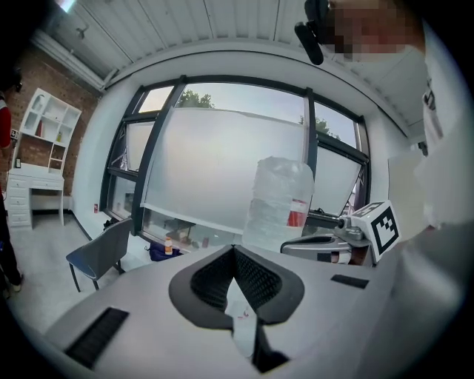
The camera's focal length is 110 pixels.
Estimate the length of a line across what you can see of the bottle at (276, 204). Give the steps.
Actual span ≈ 22.7 cm
Opposite edges: (252, 199), (308, 211)
Span in the image = √((308 − 252)² + (211 − 199)²) = 57 px
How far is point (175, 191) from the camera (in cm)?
109.5
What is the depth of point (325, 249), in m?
0.121
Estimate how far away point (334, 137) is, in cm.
99.1
